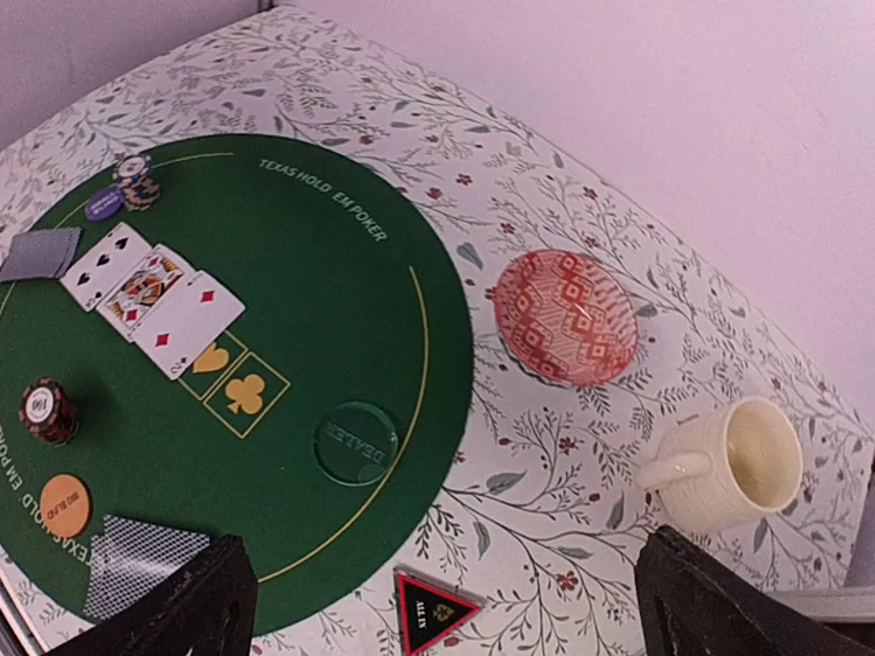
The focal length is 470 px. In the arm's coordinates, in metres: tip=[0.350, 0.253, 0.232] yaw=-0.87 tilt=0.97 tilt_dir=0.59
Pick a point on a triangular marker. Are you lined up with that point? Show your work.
Triangular marker: at (432, 611)
Where the gripper would land if it went straight down: (397, 567)
Gap right in the picture ≈ 0.022 m
Gap up in the picture ≈ -0.032 m
Picture right, in the arm's axes = (cos(yaw), sin(yaw)) = (cos(-0.87), sin(-0.87)) = (0.645, -0.764)
Picture up, in the arm's axes = (-sin(yaw), cos(yaw)) = (0.764, 0.645)
Move = gap right * picture right + gap up * picture up = 0.022 * (0.645, -0.764) + (-0.032) * (0.764, 0.645) = (-0.010, -0.037) m
New position = tip + move = (0.350, 0.253) + (-0.010, -0.037) = (0.340, 0.216) m
Length of the move = sqrt((-0.010)^2 + (-0.037)^2) = 0.038 m
Lined up (within 0.02 m)? 0.038 >= 0.02, so no
